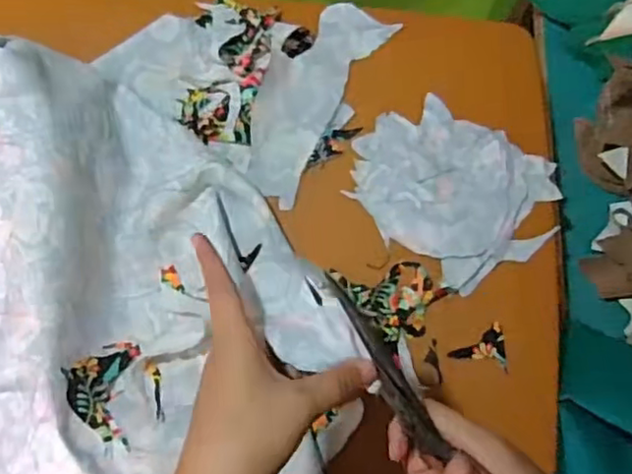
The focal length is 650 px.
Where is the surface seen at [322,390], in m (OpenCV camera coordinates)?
(0.003, 0.077, 0.321)

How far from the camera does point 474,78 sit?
62.8 centimetres

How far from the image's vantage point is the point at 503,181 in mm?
588

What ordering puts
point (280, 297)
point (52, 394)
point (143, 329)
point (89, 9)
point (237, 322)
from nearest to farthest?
point (237, 322) < point (280, 297) < point (52, 394) < point (143, 329) < point (89, 9)

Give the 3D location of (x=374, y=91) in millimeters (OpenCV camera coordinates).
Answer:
(56, -138, 617)

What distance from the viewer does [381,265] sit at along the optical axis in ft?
1.884

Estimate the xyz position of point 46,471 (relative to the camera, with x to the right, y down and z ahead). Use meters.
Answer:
(-0.209, 0.182, 0.500)

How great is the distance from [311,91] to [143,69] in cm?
16.0

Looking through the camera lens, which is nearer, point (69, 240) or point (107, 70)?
point (69, 240)

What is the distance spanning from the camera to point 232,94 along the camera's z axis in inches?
23.22

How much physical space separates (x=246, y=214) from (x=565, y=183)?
35.9 centimetres

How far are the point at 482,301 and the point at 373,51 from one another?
259 mm

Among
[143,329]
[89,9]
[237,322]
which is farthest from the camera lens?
[89,9]

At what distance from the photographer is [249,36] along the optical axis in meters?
0.615

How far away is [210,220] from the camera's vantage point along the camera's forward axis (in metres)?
0.561

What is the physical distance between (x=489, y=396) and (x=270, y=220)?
24.2 centimetres

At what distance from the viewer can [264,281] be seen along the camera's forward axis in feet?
1.313

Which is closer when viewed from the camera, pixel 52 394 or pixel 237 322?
pixel 237 322

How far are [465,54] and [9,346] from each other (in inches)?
19.12

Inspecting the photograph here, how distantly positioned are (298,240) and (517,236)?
0.676ft

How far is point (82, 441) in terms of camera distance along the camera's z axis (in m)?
0.495

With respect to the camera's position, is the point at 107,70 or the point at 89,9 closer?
the point at 107,70

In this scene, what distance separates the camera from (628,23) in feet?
1.717
